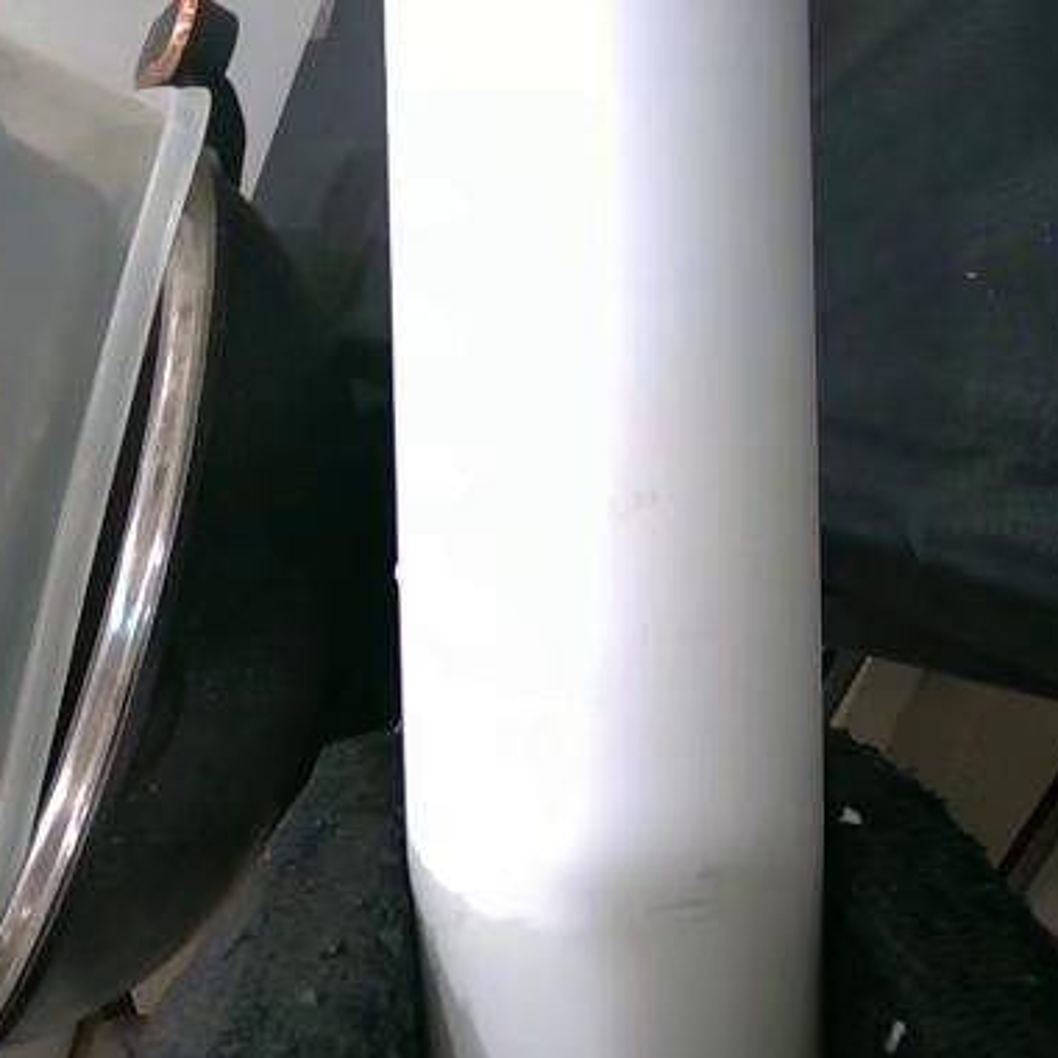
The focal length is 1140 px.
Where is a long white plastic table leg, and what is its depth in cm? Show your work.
Location: (597, 154)
Endpoints: (404, 672), (816, 663)
Size in pixels = √((816 - 404)² + (672 - 663)²) = 412 px
Physical size ≈ 2.6 cm
Depth = focal length × physical size / size in pixels = 1140 × 2.6 / 412 = 7.2 cm
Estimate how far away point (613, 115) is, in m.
0.066
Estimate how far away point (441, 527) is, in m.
0.070
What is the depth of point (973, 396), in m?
0.180
